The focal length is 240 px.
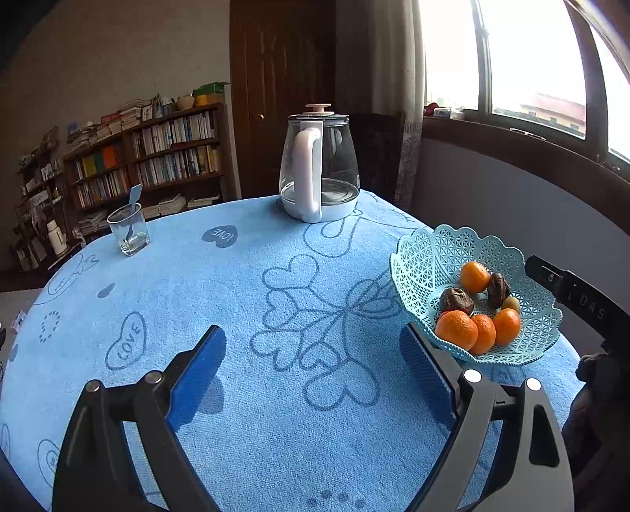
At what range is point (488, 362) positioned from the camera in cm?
13.5

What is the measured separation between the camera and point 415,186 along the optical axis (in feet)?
3.738

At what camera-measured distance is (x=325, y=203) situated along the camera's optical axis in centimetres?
41.2

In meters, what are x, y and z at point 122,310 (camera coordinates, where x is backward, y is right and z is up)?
(-0.240, -0.248, -0.066)

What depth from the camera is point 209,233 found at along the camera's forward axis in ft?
1.325

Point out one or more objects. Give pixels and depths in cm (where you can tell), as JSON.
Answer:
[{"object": "spoon", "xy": [129, 230], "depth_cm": 33.7}, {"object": "blue heart-patterned tablecloth", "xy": [236, 299], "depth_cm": 26.8}, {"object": "white handle", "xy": [315, 177]}]

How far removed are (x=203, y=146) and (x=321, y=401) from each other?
186.0 cm

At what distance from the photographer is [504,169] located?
1.913 feet

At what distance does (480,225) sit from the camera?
0.756 meters

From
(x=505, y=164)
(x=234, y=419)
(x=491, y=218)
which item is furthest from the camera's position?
(x=491, y=218)

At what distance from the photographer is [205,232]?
40.6 cm

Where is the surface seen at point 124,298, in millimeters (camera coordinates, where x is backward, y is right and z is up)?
(-256, -259, -54)

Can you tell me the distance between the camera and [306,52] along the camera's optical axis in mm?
1378

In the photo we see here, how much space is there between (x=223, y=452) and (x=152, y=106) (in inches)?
81.23

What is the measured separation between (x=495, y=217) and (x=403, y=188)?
1.760 ft

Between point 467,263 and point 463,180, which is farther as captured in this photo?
point 463,180

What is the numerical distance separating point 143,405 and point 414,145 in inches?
49.57

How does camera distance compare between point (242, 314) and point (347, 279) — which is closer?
point (242, 314)
